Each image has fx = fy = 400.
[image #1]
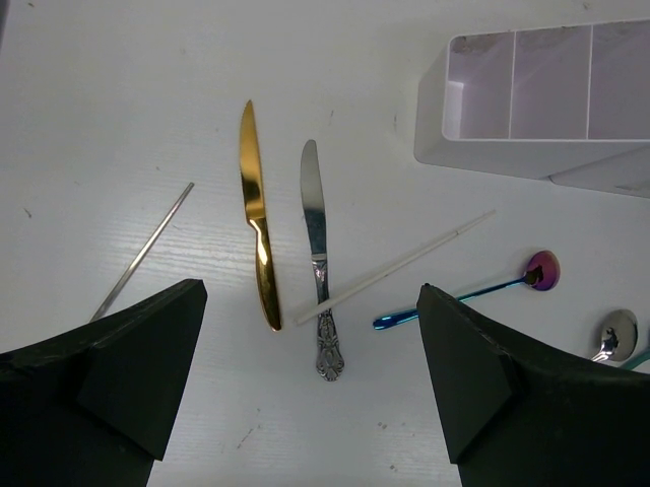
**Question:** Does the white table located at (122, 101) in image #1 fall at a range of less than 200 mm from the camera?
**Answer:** No.

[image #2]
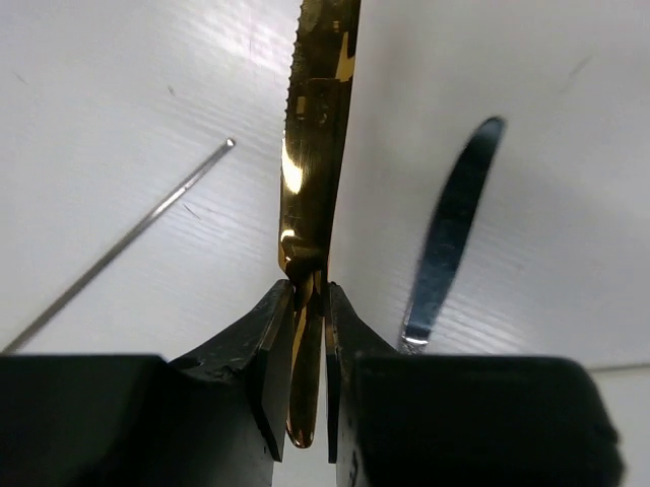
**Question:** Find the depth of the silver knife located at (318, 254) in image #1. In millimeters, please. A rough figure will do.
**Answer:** 380 mm.

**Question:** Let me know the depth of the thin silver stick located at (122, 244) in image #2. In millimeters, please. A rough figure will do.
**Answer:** 209 mm.

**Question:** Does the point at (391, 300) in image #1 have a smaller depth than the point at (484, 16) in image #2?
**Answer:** No.

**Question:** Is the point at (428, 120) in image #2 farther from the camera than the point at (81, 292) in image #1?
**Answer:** No.

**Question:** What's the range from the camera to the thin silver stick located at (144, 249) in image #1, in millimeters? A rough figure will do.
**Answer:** 358 mm.

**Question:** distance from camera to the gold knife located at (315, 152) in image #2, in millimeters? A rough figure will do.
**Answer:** 120 mm.

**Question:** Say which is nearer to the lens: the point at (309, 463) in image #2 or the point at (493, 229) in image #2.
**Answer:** The point at (493, 229) in image #2.

